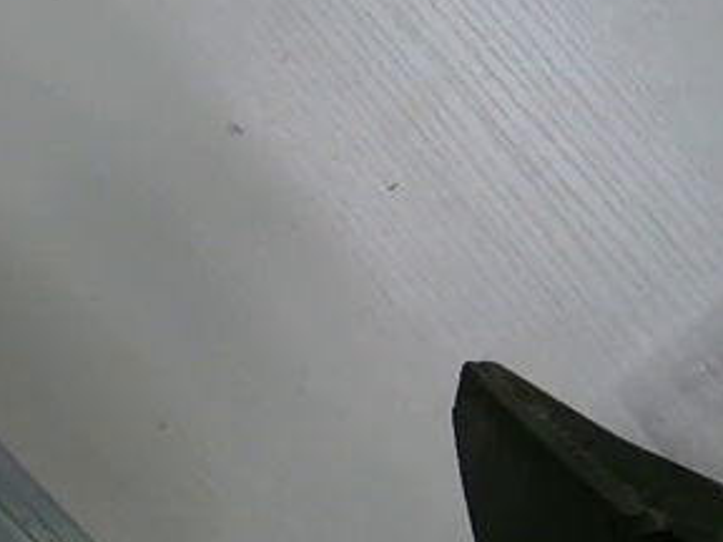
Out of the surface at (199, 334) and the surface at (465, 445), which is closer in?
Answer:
surface at (465, 445)
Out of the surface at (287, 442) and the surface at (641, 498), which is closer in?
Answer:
surface at (641, 498)
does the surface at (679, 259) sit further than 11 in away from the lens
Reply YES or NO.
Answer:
YES.
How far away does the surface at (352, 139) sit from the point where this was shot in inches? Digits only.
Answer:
13.1
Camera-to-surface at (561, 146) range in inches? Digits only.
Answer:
13.6
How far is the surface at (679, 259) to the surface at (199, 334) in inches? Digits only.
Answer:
6.5
